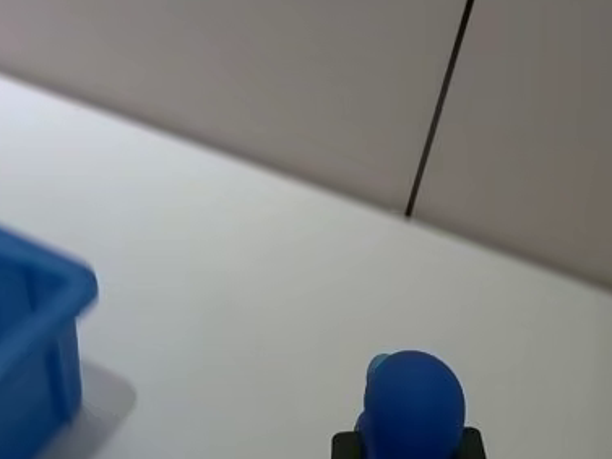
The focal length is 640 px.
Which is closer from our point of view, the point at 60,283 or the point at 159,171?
the point at 60,283

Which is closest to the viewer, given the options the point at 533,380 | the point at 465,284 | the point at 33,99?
the point at 533,380

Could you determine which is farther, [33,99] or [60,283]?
[33,99]

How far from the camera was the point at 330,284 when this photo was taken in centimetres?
39.7

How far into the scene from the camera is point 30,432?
0.867ft

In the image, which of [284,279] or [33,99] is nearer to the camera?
[284,279]

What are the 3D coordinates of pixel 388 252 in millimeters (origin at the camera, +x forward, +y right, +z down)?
(431, 57, 16)

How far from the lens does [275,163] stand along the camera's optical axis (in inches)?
19.52

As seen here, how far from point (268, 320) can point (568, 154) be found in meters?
0.22

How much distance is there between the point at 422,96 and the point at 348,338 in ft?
0.56

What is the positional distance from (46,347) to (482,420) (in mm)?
213

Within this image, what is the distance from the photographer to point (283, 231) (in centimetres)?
43.2

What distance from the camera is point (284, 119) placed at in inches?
18.65

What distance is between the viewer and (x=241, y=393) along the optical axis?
0.32 metres

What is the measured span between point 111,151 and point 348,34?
185 mm

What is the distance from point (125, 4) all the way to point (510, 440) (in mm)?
388

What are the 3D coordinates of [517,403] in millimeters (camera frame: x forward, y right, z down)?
(337, 117, 96)

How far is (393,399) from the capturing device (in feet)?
0.49

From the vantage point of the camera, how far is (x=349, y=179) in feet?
1.56

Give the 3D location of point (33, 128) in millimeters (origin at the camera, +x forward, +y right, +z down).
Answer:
(481, -189, -69)

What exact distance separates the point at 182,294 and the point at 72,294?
0.396 feet

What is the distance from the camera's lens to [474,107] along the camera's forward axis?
0.41 meters

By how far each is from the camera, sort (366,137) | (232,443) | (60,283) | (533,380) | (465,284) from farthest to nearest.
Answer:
(366,137)
(465,284)
(533,380)
(232,443)
(60,283)
